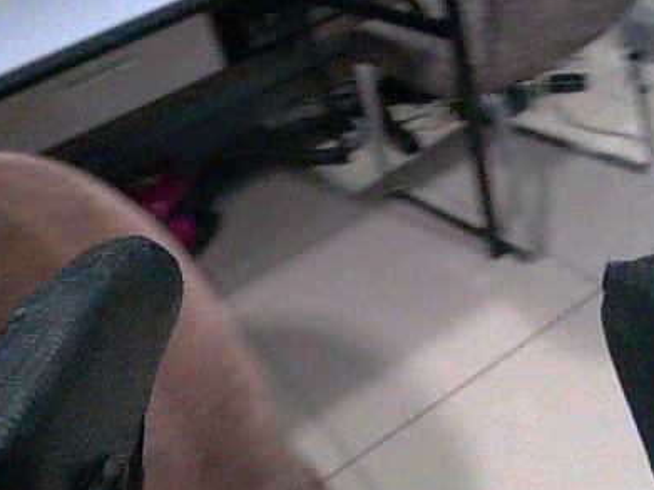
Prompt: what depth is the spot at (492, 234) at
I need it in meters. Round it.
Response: 1.27 m

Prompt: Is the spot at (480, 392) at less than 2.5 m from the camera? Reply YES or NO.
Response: YES

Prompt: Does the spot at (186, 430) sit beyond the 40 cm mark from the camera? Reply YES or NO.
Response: YES

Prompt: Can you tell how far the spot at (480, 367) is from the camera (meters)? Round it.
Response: 1.12 m

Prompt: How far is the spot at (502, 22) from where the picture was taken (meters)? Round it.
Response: 1.00 m

